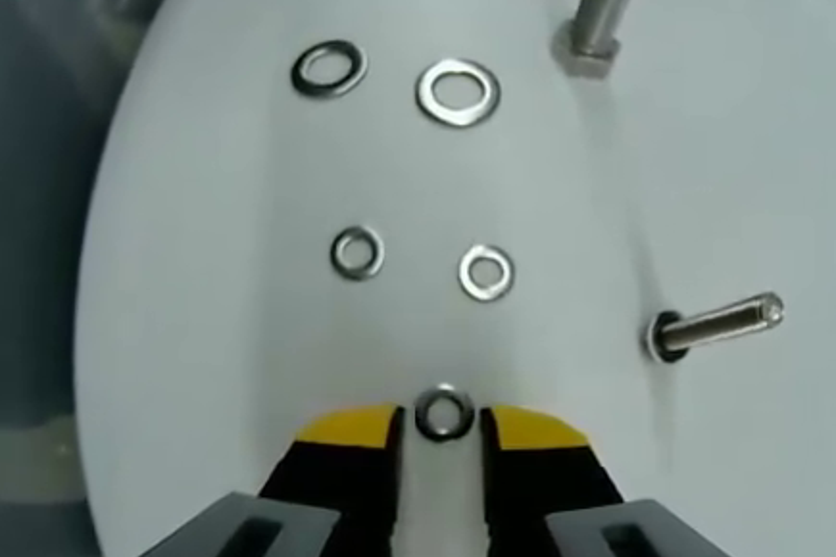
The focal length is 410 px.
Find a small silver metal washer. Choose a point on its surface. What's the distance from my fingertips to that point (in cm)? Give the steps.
Where the fingertips would meet: at (442, 414), depth ≈ 12.5 cm
Small silver metal washer: at (358, 235), depth ≈ 14.3 cm
Ahead = object depth − fingertip depth = 14.3 − 12.5 = 1.8 cm
Right of the fingertips ≈ -2.9 cm
Down from the fingertips ≈ -5.9 cm
Straight-line distance = √(ahead² + right² + down²) = √(1.8² + (-2.9)² + (-5.9)²) = 6.8 cm
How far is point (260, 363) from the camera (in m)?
0.13
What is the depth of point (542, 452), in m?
0.08
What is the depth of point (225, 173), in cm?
15.3
